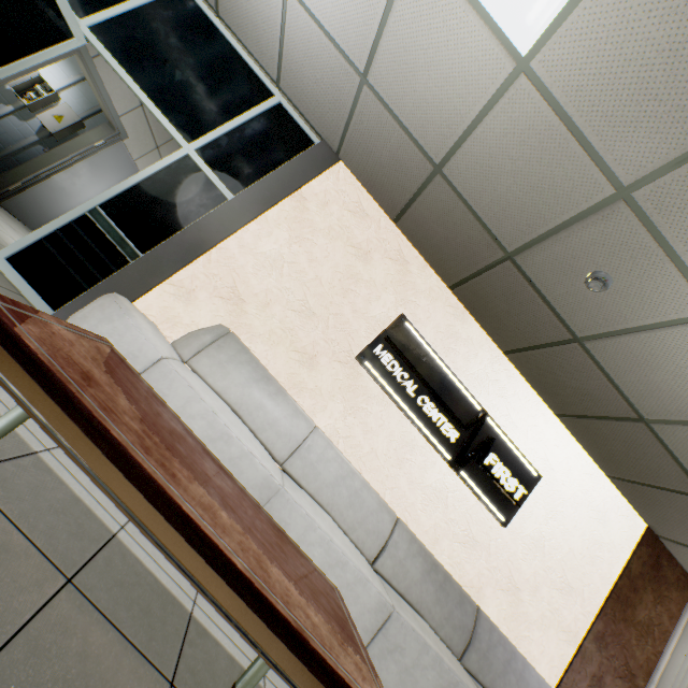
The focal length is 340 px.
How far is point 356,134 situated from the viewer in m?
3.48

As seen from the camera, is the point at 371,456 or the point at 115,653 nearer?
the point at 115,653

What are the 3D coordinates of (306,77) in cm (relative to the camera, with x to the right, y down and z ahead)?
(-37, -268, 346)

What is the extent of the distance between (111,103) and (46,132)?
1402 mm

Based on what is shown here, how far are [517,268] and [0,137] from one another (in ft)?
25.5

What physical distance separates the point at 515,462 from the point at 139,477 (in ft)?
13.2

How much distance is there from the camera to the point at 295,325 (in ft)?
11.5

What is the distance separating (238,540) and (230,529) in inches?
1.5

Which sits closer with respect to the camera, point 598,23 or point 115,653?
point 115,653

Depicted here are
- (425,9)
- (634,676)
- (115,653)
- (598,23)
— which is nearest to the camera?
(115,653)

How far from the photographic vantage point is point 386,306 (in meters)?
3.82

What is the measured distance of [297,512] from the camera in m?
2.39

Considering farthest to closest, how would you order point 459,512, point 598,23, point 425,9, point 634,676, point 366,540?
point 634,676 > point 459,512 > point 366,540 > point 425,9 > point 598,23

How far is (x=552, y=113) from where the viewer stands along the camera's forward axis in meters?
2.14

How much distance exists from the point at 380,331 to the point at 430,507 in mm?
1924

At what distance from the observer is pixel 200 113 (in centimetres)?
368

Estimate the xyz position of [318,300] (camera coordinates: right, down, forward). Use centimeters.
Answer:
(-27, -46, 362)

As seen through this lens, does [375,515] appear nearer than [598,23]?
No

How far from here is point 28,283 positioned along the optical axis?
3.04 meters

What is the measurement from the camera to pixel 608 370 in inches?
123

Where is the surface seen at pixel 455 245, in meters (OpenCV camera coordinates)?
(1.13, -1.00, 3.50)

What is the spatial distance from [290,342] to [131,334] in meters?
1.46

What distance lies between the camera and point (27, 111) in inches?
219
